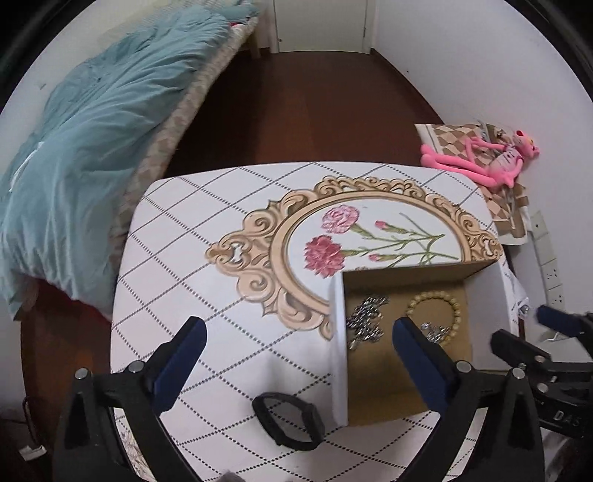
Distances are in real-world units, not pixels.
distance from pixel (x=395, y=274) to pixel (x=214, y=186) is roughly 256 mm
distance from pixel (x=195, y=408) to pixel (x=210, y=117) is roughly 1344 mm
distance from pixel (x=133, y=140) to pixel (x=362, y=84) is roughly 1490 mm
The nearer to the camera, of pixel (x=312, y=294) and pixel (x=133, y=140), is pixel (x=312, y=294).
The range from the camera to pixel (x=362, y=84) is 1187 mm.
